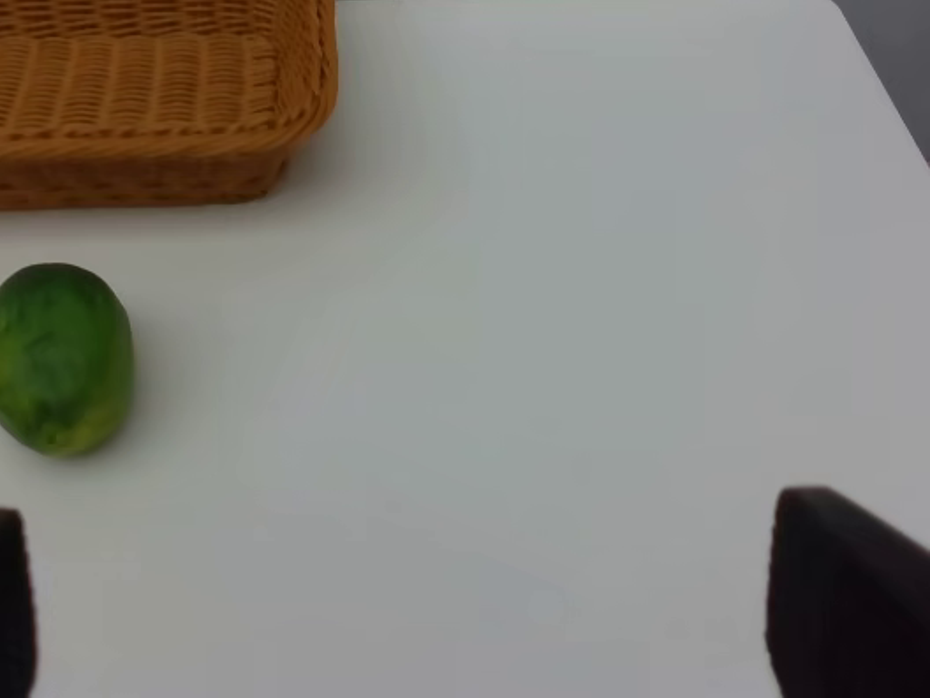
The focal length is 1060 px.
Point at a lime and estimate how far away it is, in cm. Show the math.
Location: (57, 360)
Edge pixels: (55, 263), (55, 455)
Size in pixels = 455 - 263 = 192 px
True size ≈ 8.0 cm
Depth = focal length · true size / size in pixels = 1060 · 8.0 / 192 = 44.2 cm
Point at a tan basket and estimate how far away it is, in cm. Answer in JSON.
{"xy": [50, 178], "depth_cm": 51.6}
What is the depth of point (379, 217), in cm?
54.6
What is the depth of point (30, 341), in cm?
41.6
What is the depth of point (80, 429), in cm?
41.9
